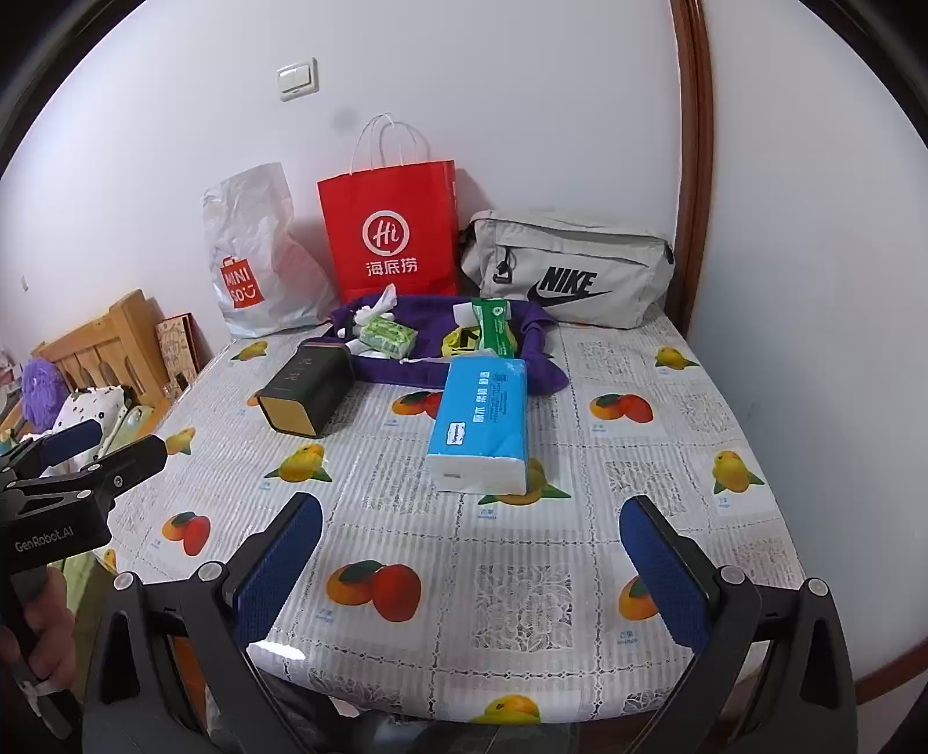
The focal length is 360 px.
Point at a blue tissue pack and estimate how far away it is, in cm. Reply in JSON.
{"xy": [478, 451], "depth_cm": 30.8}
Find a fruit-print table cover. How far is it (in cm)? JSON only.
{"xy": [529, 622], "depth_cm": 23.3}
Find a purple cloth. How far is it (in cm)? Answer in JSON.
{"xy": [430, 315], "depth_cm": 62.4}
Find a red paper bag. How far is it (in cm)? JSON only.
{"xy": [391, 221], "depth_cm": 55.4}
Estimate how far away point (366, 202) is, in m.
0.53
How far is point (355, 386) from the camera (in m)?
0.48
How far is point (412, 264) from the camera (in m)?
0.60
